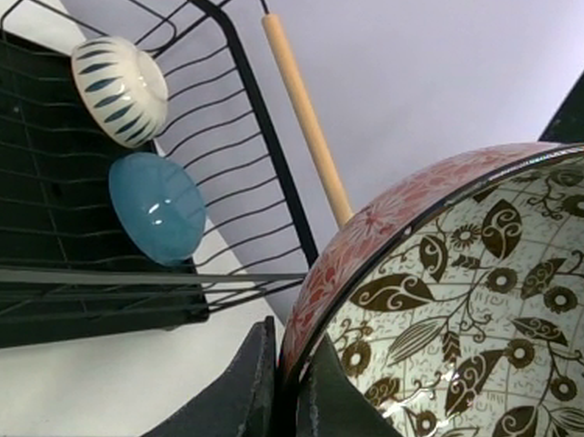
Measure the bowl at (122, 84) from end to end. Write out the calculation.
Actual span ≈ 10.4 cm
Edge pixels: (94, 40), (152, 137)
Span in the image = √((152 − 94)² + (137 − 40)²) = 113 px
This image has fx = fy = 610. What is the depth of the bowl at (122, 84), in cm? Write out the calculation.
Depth = focal length × actual span ÷ span in the image = 610 × 10.4 ÷ 113 = 56.1 cm
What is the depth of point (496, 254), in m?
0.17
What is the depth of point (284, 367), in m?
0.12
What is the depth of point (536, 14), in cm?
68.0
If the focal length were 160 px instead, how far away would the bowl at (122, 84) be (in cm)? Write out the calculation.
Depth = focal length × actual span ÷ span in the image = 160 × 10.4 ÷ 113 = 14.7 cm
